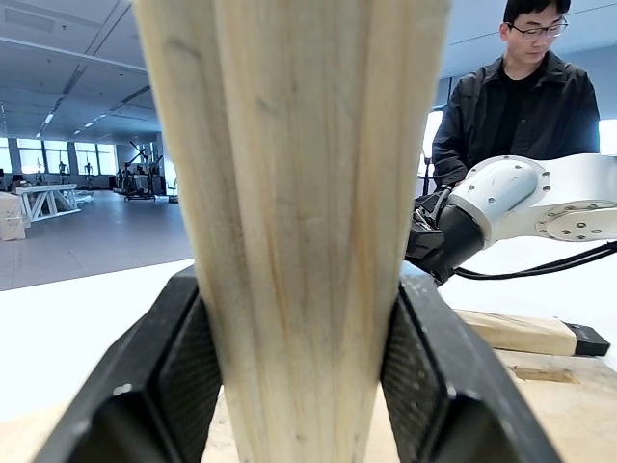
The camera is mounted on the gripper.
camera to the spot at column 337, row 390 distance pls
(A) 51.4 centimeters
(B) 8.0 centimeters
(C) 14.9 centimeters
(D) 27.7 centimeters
(B)
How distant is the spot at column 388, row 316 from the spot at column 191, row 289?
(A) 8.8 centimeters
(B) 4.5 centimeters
(B)
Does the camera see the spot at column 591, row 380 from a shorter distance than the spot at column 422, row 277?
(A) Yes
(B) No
(B)
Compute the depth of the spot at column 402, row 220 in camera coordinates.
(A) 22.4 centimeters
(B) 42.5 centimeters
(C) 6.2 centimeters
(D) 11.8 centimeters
(C)
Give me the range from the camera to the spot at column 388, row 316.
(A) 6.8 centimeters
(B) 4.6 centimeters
(A)
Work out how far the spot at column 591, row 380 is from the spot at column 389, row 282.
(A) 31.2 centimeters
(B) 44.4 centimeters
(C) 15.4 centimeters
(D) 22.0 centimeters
(A)
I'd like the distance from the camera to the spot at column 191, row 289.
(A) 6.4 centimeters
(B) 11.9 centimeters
(A)
